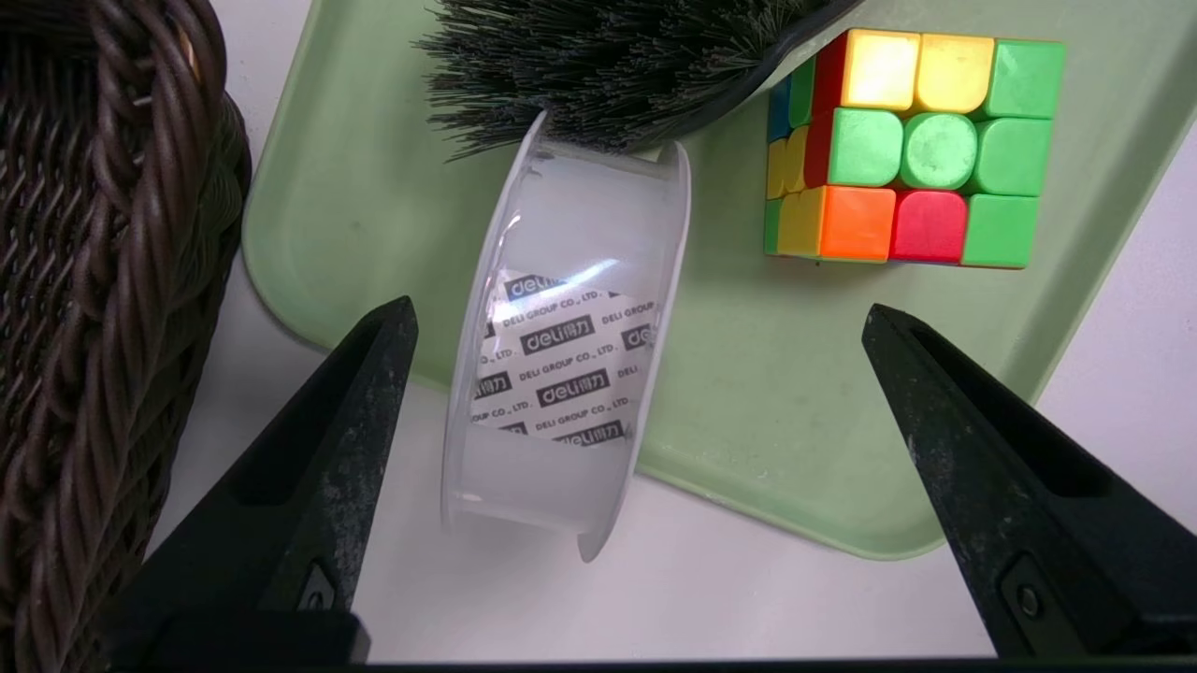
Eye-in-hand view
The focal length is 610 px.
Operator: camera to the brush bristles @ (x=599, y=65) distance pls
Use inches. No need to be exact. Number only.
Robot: 5
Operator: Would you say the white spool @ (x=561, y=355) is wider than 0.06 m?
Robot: Nope
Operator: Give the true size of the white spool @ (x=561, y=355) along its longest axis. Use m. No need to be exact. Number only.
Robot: 0.08
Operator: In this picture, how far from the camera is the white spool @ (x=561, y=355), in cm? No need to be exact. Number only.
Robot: 11
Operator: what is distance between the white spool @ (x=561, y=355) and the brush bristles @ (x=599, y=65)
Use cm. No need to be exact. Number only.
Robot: 7
